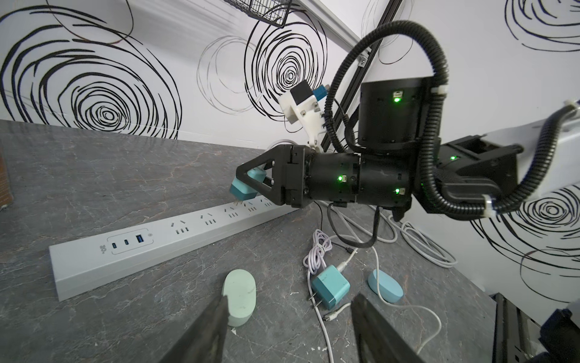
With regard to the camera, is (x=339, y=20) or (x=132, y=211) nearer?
(x=132, y=211)

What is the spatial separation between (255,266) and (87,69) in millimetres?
495

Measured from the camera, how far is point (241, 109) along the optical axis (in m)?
0.640

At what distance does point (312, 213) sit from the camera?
20.04 inches

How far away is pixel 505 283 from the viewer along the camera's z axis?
1.798ft

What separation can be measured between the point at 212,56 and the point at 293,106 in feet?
1.303

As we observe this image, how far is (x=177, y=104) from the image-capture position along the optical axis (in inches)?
20.93

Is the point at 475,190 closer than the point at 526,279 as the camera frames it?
Yes

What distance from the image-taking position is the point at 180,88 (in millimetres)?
517

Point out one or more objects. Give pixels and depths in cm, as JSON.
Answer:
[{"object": "teal charger", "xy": [243, 189], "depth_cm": 27.5}]

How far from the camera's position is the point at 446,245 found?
637 mm

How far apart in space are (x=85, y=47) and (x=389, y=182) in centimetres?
58.0

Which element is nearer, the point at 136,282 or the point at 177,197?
the point at 136,282

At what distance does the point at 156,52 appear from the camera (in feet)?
1.491

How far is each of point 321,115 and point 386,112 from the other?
0.285 feet

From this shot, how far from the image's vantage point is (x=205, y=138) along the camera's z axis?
617mm

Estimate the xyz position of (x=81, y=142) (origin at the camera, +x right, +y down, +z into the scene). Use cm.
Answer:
(-38.9, -7.4, 38.1)

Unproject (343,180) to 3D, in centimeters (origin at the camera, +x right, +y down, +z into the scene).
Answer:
(5.8, -0.3, 21.0)
